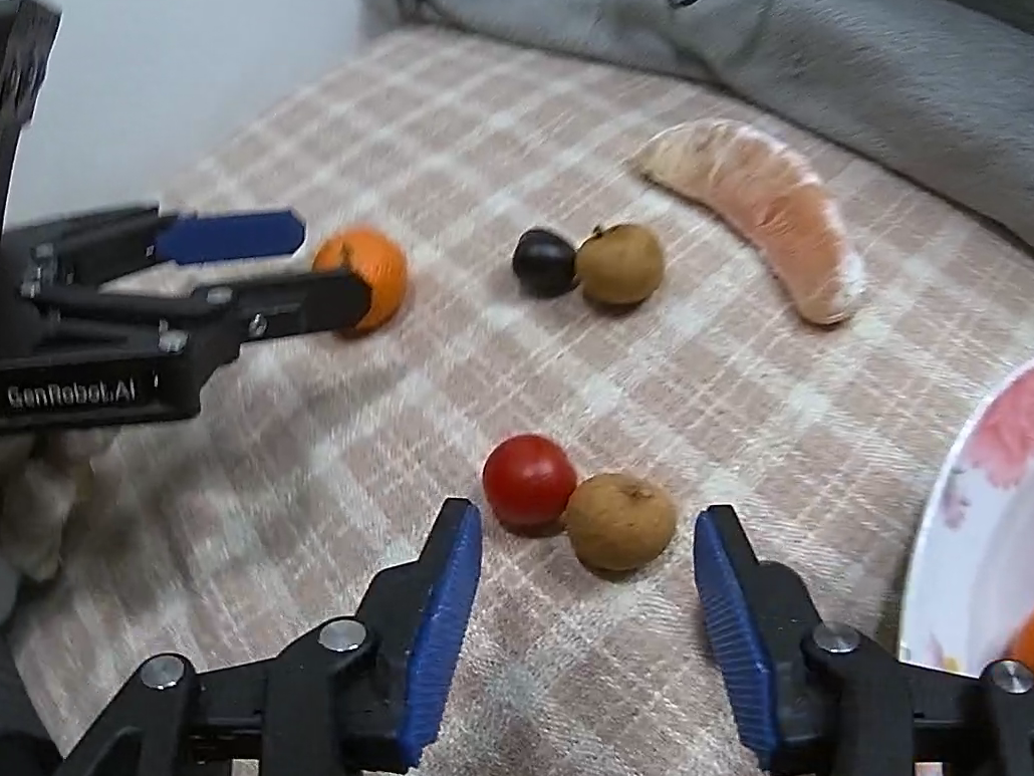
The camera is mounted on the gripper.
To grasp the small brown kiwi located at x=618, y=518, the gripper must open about 1 in.
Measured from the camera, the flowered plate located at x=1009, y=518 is 5 in away.
